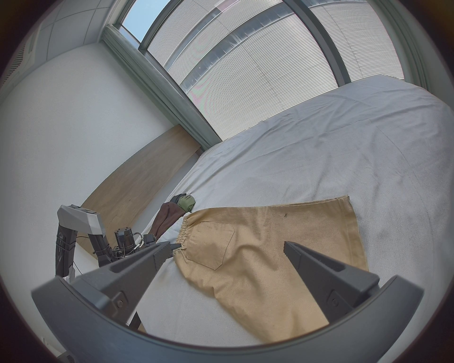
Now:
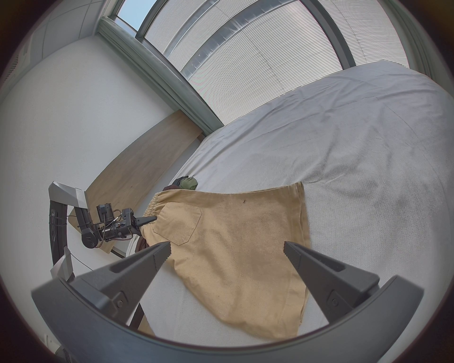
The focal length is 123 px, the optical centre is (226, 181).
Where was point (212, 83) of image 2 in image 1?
[211, 99]
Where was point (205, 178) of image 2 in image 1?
[202, 197]
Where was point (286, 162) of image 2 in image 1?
[279, 189]
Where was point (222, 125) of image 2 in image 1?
[220, 141]
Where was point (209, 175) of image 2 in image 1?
[206, 195]
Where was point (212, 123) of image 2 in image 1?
[210, 138]
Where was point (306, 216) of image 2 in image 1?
hidden
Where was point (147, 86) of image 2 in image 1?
[148, 99]
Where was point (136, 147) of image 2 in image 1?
[135, 160]
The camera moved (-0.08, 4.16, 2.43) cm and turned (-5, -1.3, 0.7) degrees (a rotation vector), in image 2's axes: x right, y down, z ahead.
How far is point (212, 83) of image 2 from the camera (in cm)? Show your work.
Same point in image 1: (211, 99)
Lens distortion: too large to triangulate
Depth: about 104.3 cm
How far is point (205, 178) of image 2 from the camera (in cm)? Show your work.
Same point in image 1: (202, 197)
Lens distortion: small
Corrected for the turn = (202, 197) rotated by (5, 1.3, -0.7) degrees = (205, 186)
Disparity in y = 186 - 178 = 8 px, too small to triangulate
Depth: about 57.9 cm
